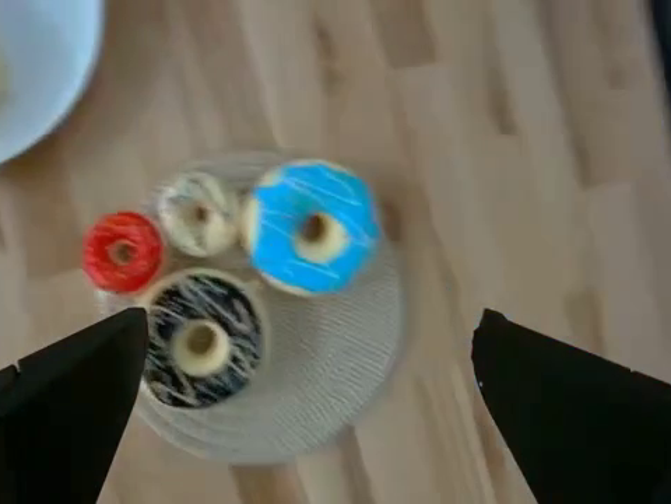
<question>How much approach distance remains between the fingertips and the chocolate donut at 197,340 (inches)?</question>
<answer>4.9 inches.</answer>
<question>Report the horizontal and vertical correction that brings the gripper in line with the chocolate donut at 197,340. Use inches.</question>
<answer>Left: 2.1 inches, then down: 3.0 inches.</answer>
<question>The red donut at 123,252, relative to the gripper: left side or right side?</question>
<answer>Left.</answer>
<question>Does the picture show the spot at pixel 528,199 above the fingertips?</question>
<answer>Yep.</answer>
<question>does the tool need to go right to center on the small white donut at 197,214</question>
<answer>Nope.</answer>
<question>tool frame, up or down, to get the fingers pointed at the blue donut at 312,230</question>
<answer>Down.</answer>
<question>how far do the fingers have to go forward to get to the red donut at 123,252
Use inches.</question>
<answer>5.6 inches.</answer>
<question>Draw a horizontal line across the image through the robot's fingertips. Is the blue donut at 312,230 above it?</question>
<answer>Yep.</answer>
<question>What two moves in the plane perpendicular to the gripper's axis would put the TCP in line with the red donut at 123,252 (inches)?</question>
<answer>Left: 3.8 inches, then down: 1.1 inches.</answer>
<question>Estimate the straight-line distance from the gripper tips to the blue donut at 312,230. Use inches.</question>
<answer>6.3 inches.</answer>
